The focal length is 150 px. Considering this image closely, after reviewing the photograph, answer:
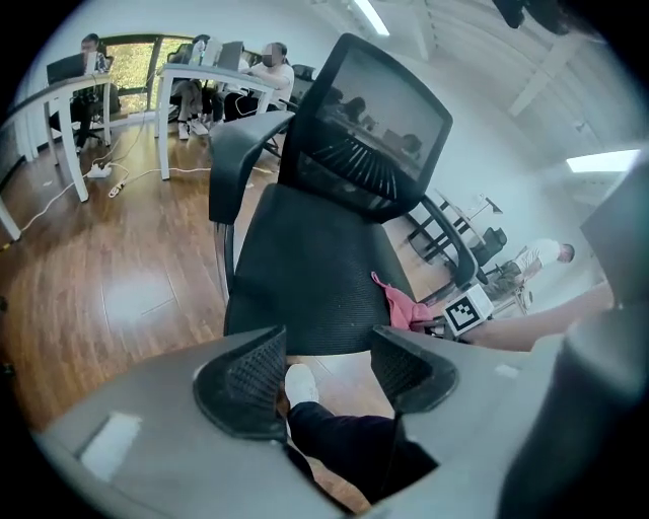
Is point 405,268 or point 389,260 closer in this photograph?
point 389,260

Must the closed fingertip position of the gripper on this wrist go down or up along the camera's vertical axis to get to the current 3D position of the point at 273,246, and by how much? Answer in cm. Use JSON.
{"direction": "up", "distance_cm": 6.8}

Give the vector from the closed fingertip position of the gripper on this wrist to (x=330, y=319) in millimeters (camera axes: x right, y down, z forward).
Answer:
(0, 62, 145)

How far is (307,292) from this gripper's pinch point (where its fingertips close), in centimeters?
16.4

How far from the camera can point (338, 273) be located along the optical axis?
33.2 cm

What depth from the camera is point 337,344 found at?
9.16 inches

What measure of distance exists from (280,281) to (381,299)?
0.238 metres

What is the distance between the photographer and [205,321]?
45.8cm

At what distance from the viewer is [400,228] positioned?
80.98 inches

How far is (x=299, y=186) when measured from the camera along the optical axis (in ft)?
1.510

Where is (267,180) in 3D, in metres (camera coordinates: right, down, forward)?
(-0.508, -0.641, 1.220)

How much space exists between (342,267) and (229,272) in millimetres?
235

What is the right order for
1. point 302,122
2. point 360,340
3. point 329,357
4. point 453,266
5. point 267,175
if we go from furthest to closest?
1. point 453,266
2. point 267,175
3. point 329,357
4. point 302,122
5. point 360,340

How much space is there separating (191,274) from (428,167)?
1006 millimetres

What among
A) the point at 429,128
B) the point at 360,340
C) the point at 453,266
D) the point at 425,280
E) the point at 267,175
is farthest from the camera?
the point at 453,266

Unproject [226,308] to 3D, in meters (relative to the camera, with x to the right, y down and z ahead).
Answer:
(-0.144, 0.080, 0.195)

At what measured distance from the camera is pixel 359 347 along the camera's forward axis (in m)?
0.246

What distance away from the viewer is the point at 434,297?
36.5cm

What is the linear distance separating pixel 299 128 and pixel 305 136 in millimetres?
25

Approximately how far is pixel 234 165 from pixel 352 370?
79.9cm

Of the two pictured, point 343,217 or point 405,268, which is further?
point 405,268

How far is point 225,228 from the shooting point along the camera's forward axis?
13.1 centimetres

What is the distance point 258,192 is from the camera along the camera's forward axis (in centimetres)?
107.2

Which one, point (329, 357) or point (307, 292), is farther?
point (329, 357)

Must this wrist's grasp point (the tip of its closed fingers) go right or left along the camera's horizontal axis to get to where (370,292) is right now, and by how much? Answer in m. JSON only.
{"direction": "right", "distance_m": 0.097}

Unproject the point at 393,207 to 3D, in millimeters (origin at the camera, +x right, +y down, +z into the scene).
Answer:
(247, -169, 512)

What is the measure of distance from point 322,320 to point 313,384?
1.323 feet
